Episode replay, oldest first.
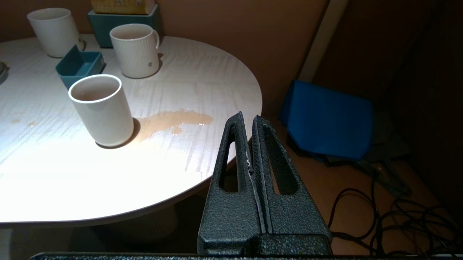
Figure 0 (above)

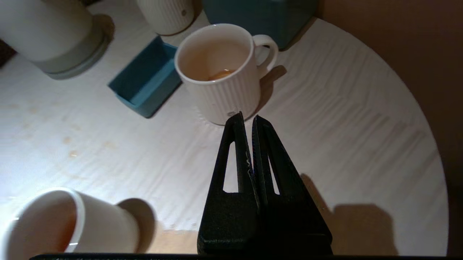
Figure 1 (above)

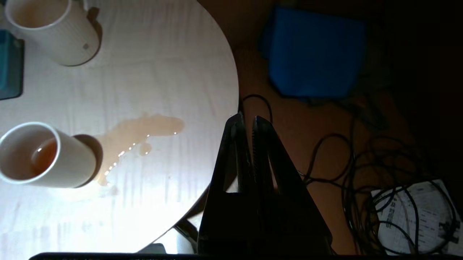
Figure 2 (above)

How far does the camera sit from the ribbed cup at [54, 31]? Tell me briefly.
About 34.6 cm from the camera.

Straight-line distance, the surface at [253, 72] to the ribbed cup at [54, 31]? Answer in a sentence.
I get 55.4 cm.

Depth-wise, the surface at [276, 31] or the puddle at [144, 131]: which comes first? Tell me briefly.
The puddle at [144, 131], by the look of it.

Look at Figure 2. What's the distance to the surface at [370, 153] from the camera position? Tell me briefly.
Close to 70.3 cm.

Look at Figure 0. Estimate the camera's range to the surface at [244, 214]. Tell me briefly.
7.5 cm, roughly.

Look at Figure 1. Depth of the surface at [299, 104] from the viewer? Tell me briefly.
Roughly 32.1 cm from the viewpoint.

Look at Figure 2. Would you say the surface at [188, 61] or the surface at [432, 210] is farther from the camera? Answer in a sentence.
I think the surface at [432, 210].

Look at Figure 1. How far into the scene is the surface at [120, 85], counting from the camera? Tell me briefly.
34.7 cm, roughly.

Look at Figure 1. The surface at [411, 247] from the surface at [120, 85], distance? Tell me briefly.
Around 40.4 cm, point to point.

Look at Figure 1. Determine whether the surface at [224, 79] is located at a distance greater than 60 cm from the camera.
No.

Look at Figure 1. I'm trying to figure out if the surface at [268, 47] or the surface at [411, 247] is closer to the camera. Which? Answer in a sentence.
The closer one is the surface at [411, 247].

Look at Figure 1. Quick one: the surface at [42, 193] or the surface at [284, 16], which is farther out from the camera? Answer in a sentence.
I think the surface at [284, 16].

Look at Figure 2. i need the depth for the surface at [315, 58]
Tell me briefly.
Approximately 69.0 cm.

